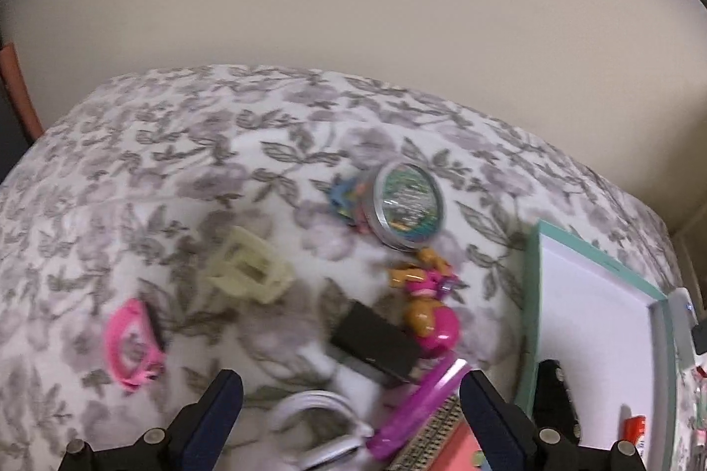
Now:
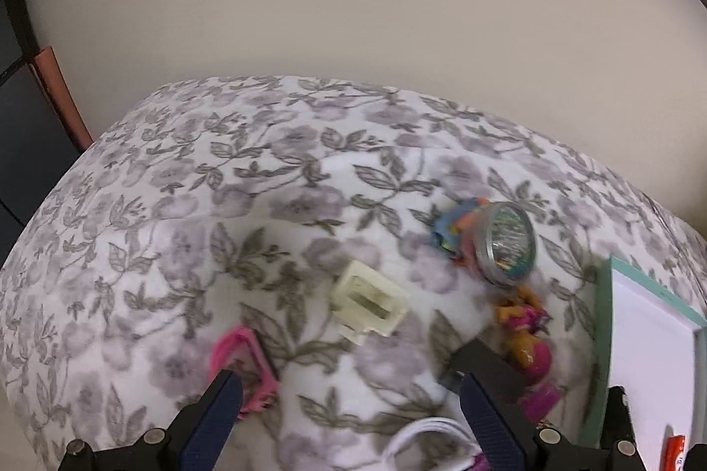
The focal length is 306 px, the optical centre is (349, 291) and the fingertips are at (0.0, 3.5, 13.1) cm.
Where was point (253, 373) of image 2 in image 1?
[144, 345]
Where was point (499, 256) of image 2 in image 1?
[395, 217]
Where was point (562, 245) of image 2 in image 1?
[484, 212]
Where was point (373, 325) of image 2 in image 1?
[254, 293]
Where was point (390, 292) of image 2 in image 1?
[271, 257]
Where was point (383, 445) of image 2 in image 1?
[263, 421]
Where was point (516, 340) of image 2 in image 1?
[412, 305]
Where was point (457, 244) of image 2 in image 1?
[352, 209]
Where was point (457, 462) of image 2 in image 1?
[336, 442]
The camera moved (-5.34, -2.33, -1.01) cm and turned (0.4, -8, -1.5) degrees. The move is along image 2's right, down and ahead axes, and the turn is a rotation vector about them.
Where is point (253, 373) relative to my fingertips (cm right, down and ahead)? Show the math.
Same point in image 1: (144, 345)
Lens distortion: too large to triangulate
Estimated depth ≈ 21.7 cm
Right of the camera ≈ -7.2 cm
Down from the camera ≈ 6.2 cm
Offset = (right, down, depth) - fingertips = (-7.2, 6.2, 21.7) - (0.0, 3.5, 13.1) = (-7.2, 2.7, 8.6) cm
Would the fingertips close on that exact spot? no
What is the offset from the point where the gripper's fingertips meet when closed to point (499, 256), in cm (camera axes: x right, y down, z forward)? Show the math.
Same point in image 1: (395, 217)
Lens distortion: too large to triangulate
Estimated depth ≈ 21.2 cm
Right of the camera ≈ 11.5 cm
Down from the camera ≈ -2.6 cm
Offset = (right, down, depth) - fingertips = (11.5, -2.6, 21.2) - (0.0, 3.5, 13.1) = (11.5, -6.1, 8.1) cm
Would the fingertips close on that exact spot? no
